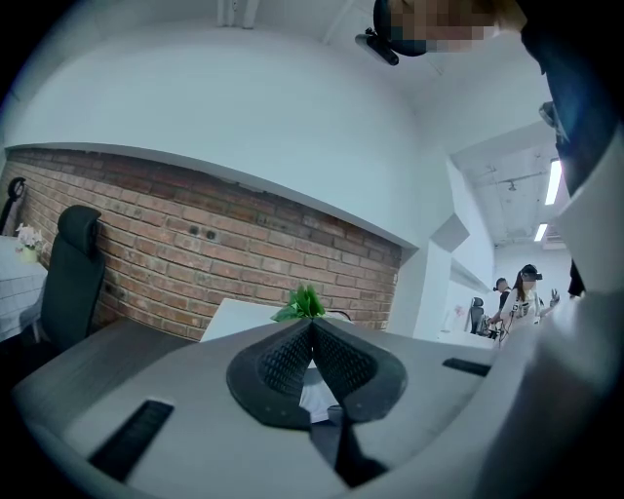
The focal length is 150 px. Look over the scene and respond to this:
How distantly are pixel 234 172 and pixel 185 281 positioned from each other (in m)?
0.440

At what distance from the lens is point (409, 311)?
28.66 inches

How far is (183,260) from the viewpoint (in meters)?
0.453

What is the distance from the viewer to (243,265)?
0.540 m

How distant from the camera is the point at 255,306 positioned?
0.420 meters

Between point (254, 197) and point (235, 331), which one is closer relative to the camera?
point (235, 331)

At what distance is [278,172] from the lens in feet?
1.552

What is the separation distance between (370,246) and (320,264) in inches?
13.04

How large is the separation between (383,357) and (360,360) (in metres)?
0.012

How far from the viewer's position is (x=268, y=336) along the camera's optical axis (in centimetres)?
7.8

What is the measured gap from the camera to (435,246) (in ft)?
2.498

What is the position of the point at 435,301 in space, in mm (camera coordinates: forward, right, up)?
(748, 795, -346)

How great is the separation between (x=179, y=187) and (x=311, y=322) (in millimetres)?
695

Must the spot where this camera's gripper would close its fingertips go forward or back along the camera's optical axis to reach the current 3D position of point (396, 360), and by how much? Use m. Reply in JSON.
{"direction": "back", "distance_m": 0.057}

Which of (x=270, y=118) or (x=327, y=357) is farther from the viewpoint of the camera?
(x=270, y=118)

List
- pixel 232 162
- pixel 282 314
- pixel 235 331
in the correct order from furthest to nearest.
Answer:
pixel 232 162 → pixel 282 314 → pixel 235 331

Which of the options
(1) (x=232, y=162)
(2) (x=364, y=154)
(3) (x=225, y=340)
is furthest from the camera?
(2) (x=364, y=154)

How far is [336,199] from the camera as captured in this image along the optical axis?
558 millimetres

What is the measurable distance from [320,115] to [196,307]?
3.248ft

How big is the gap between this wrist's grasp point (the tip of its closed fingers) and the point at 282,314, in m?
0.279

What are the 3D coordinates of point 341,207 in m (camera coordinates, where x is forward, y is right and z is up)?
(0.564, 0.120, 0.162)

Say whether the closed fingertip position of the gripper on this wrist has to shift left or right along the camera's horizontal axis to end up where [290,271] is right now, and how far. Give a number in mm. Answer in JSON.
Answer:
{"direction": "left", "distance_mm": 98}

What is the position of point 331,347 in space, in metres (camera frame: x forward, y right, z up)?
(0.081, 0.013, -0.063)

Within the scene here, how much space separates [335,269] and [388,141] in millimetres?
848

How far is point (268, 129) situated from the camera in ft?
1.519

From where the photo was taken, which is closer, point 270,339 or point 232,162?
point 270,339

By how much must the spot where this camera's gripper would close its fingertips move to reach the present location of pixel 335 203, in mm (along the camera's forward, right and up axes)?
(445, 87, 228)
